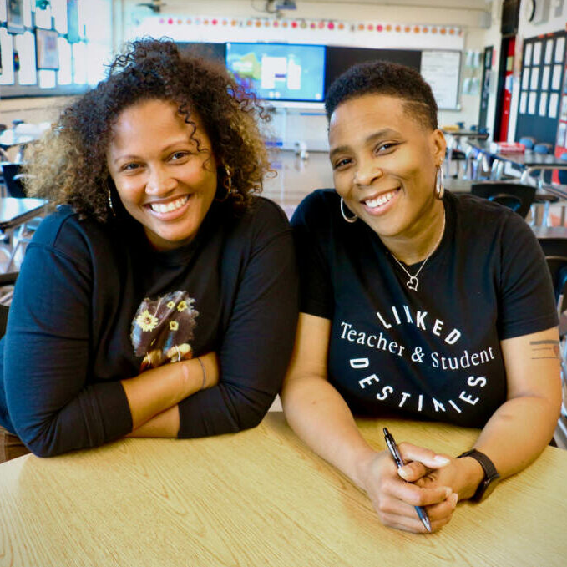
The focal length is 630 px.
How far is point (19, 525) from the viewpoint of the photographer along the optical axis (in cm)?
92

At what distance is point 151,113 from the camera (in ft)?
3.87

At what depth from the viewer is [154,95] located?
47.0 inches

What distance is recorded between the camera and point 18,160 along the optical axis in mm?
5626

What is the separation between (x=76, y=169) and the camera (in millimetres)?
1255

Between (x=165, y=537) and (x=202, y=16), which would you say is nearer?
(x=165, y=537)

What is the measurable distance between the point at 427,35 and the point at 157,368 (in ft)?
41.4

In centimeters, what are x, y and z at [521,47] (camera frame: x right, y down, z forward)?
(399, -397, 1056)

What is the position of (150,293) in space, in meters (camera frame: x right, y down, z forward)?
(-0.26, 0.02, 1.25)

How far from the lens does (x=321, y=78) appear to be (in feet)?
40.6

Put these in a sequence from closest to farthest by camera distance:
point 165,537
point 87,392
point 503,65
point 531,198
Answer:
1. point 165,537
2. point 87,392
3. point 531,198
4. point 503,65

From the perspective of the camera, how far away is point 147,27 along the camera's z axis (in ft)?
41.2

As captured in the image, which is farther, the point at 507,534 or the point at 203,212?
the point at 203,212

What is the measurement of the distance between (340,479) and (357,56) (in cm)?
1237

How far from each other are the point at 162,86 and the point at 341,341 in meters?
0.61

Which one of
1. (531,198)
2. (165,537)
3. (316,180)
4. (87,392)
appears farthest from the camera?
(316,180)

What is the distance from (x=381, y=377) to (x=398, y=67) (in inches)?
25.3

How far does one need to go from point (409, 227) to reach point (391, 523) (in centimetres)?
58

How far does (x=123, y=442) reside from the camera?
1.17m

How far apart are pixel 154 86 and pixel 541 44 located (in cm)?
996

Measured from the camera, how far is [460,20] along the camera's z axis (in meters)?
12.3

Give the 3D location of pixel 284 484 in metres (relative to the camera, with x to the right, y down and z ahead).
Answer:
(0.00, 0.33, 1.04)
